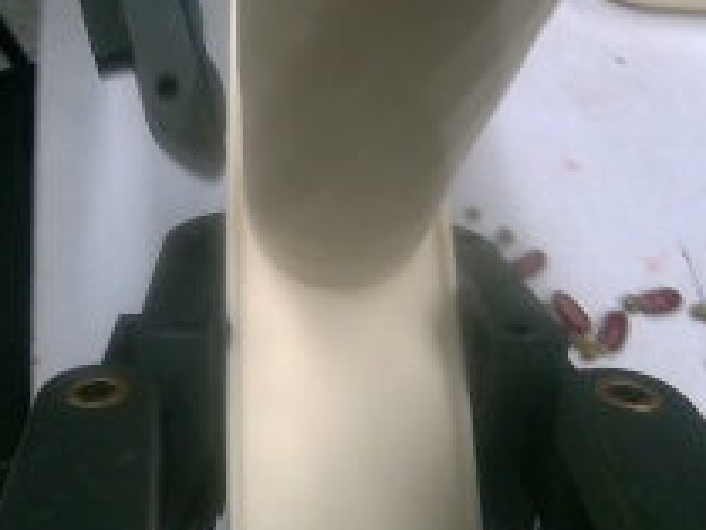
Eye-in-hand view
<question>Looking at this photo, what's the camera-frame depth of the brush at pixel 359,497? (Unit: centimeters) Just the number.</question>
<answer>8.0</answer>
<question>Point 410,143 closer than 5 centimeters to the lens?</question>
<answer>no</answer>
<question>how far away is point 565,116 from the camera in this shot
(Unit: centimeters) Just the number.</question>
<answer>27.9</answer>
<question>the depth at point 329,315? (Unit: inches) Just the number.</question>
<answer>3.6</answer>
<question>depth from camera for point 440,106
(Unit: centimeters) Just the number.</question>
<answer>7.3</answer>
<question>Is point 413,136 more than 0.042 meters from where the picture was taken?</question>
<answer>yes</answer>
